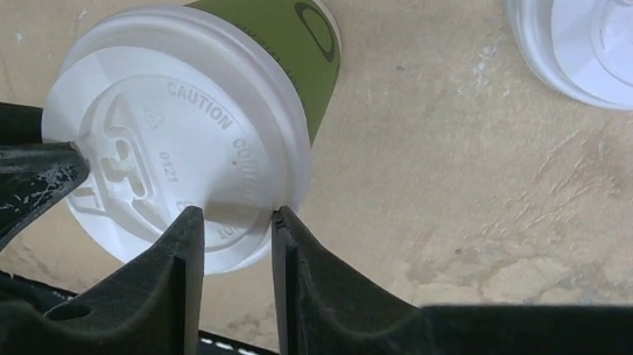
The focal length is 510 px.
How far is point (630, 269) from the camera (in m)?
0.236
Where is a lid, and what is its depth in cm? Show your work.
Position in the image: (169, 104)
Endpoints: (42, 118), (309, 156)
Span in the image = √((309 − 42)² + (156 − 118)²) = 270 px
Actual span ≈ 8.0 cm
Distance = focal length × actual span ÷ span in the image = 510 × 8.0 ÷ 270 = 15.1 cm
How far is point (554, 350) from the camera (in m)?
0.032
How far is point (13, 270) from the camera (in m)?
0.454
